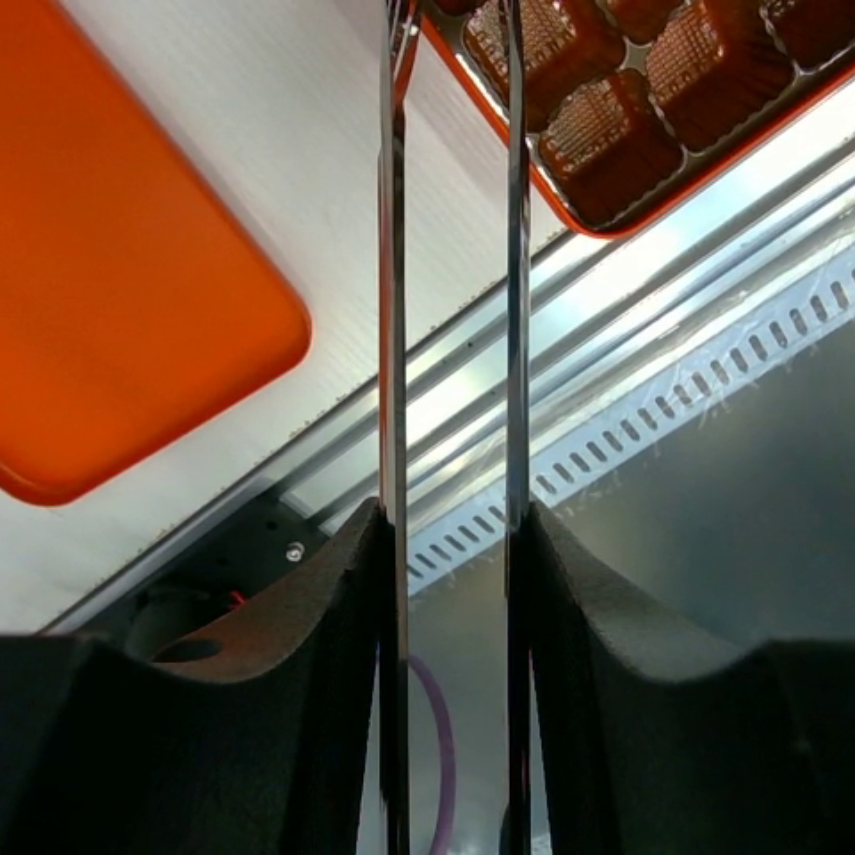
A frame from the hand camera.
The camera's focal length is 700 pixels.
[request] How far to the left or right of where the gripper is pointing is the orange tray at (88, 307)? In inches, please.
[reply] left by 6.4 inches
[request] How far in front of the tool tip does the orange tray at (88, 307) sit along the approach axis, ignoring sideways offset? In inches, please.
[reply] ~6.2 inches
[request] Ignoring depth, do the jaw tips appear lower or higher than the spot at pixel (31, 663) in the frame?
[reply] higher
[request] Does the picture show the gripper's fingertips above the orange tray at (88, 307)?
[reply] no
